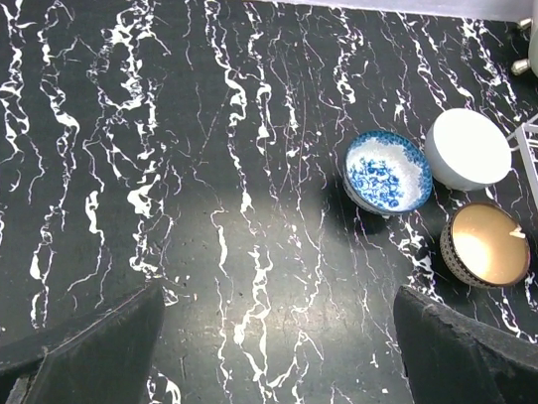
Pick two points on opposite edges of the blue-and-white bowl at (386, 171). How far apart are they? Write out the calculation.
Actual size ≈ 10.9 cm
Opposite edges: (344, 173), (431, 173)
Size in the image = 431 − 344 = 87 px
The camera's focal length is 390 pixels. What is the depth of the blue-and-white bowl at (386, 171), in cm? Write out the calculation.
Depth = focal length × actual size ÷ size in the image = 390 × 10.9 ÷ 87 = 48.9 cm
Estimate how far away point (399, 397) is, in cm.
44.1
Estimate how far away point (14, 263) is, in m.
0.400
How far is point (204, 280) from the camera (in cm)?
43.8
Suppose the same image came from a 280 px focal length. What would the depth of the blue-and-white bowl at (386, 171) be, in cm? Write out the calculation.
Depth = focal length × actual size ÷ size in the image = 280 × 10.9 ÷ 87 = 35.1 cm
